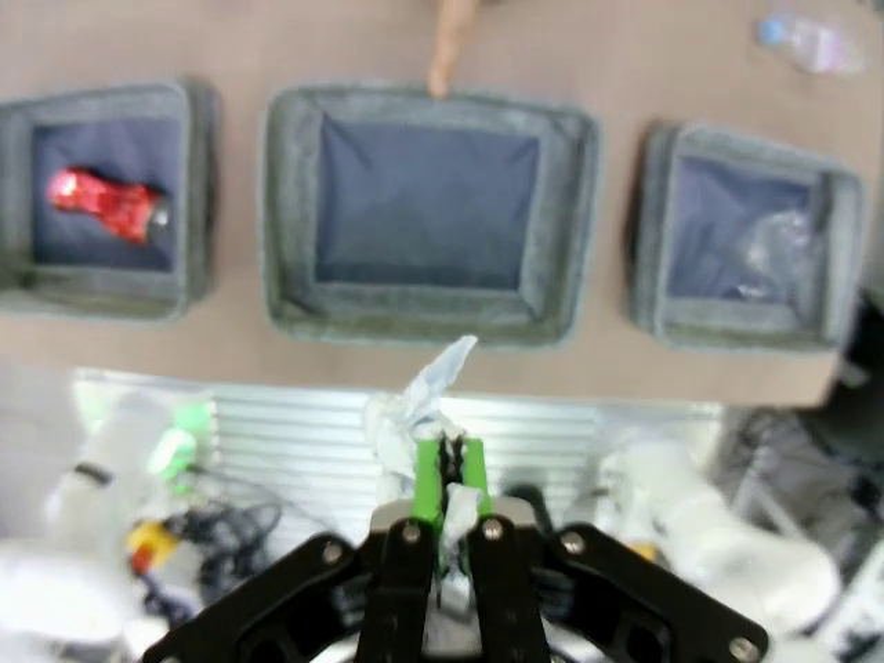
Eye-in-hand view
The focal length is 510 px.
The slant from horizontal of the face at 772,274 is 3 degrees.
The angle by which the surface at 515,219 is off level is 2 degrees.
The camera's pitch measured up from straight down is 21 degrees.
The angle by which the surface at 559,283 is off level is 73 degrees.
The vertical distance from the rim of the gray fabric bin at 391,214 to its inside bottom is 70 mm.
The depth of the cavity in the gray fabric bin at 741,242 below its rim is 74 mm.
